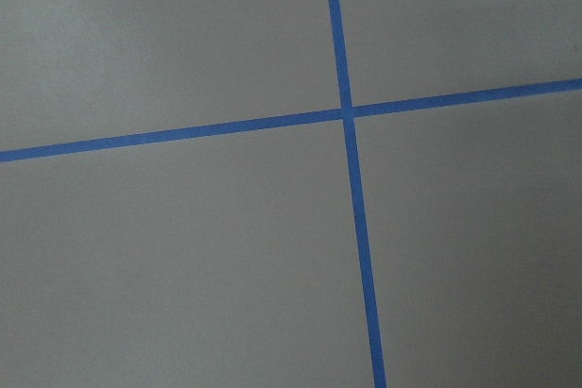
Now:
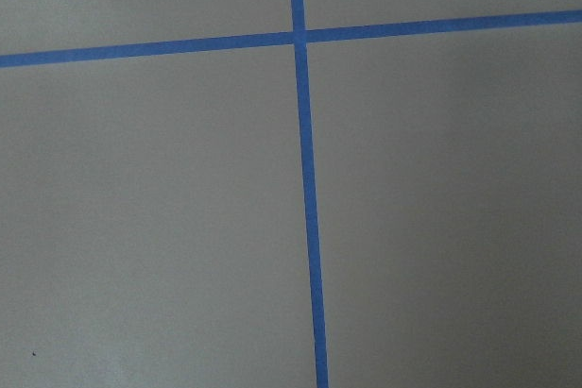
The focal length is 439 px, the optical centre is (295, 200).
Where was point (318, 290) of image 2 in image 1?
[378, 348]
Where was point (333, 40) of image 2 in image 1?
[378, 113]
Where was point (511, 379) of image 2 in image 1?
out of view
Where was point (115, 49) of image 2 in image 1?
[184, 132]
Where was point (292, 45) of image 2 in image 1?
[341, 120]
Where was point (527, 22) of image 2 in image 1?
[555, 87]
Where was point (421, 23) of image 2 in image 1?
[457, 94]
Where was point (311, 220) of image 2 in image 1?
[367, 279]
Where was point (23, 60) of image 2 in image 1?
[102, 146]
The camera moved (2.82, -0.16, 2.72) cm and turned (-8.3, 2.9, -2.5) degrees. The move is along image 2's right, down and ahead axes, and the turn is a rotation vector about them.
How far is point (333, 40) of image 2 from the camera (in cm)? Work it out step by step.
Match in image 1: (378, 113)
Lens distortion: small
With the camera's turn undone = (378, 113) rotated by (8.3, -2.9, 2.5) degrees = (363, 49)
Disparity in x = 363 − 333 = 30 px
Pixels from centre = 363 − 295 = 68 px
Depth = (focal length × move right − pixels from centre × move ahead) / disparity = (439 × 2.82 − 68 × 2.72) / 30 = (1237.98 − 184.96) / 30 = 1053.02 / 30 = 35.1 cm
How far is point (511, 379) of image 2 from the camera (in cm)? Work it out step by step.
Match in image 1: out of view, so can't triangulate
Estimated depth ≈ 38.2 cm
